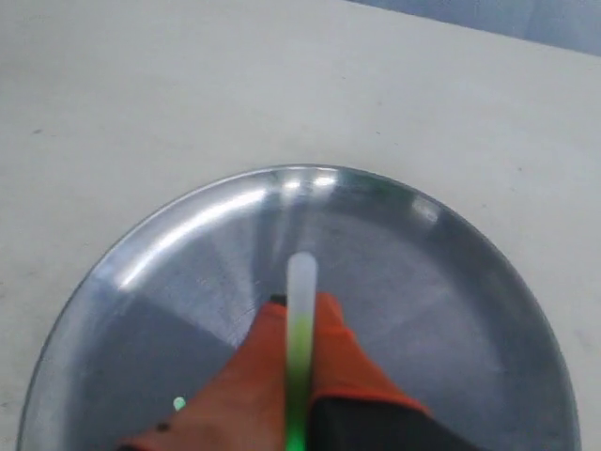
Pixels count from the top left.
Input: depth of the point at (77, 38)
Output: Roughly 39.9 cm
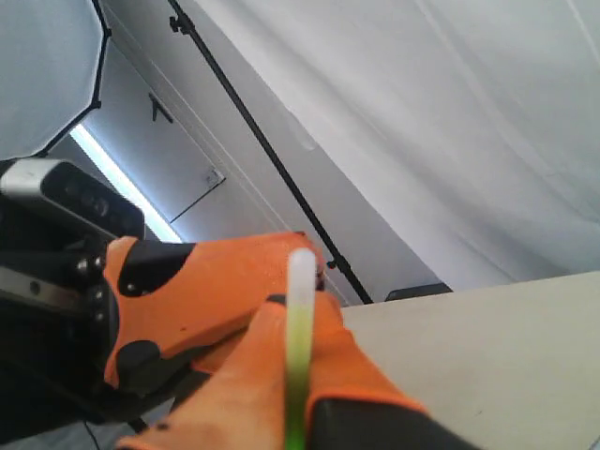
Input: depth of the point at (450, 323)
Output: Roughly 70.0 cm
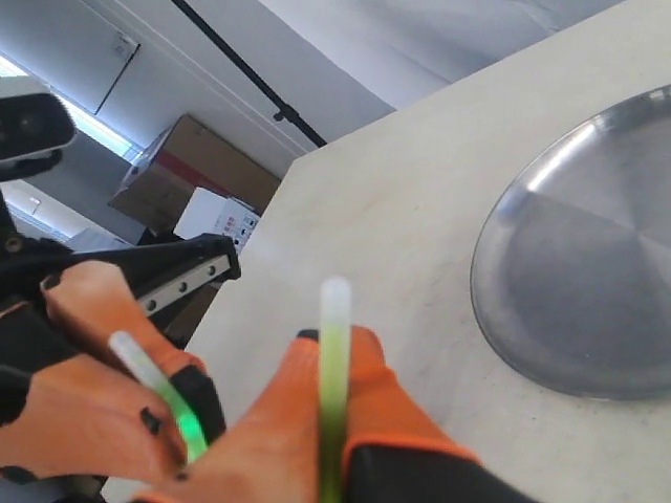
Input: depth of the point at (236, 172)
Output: Roughly 200.1 cm
